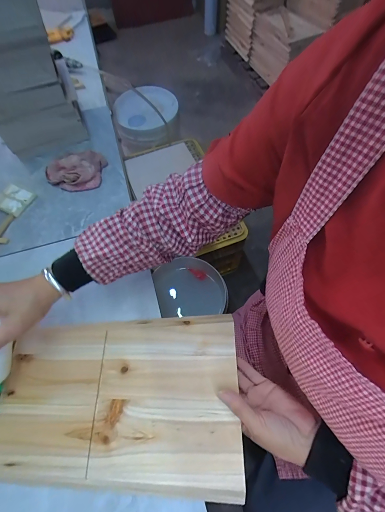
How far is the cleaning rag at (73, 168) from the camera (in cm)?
56.2
